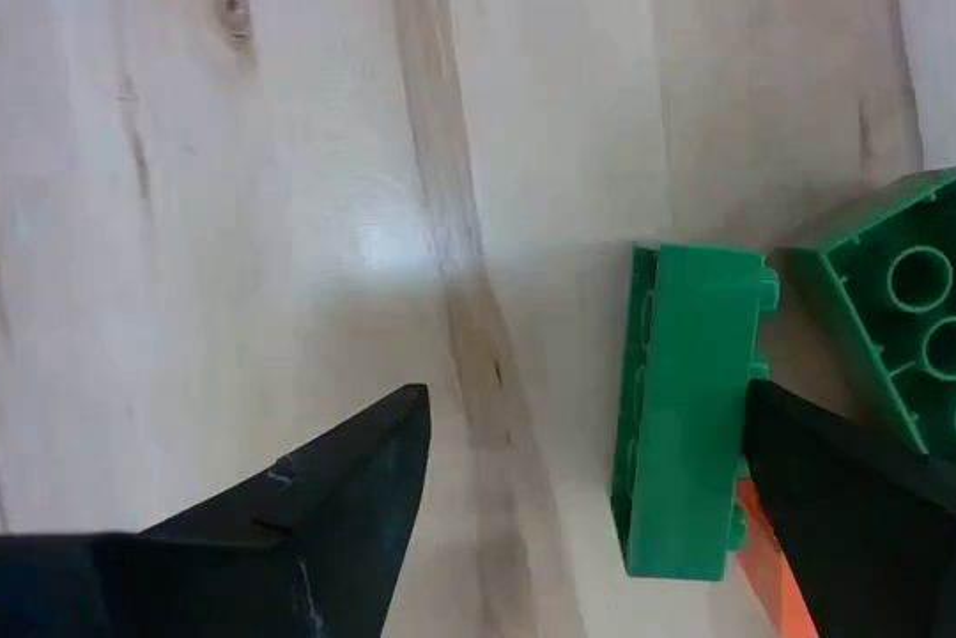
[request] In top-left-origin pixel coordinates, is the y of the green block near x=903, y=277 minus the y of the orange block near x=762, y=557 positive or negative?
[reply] negative
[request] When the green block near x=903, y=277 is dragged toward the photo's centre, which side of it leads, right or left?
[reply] left
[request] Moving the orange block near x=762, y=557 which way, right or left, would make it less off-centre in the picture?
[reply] left
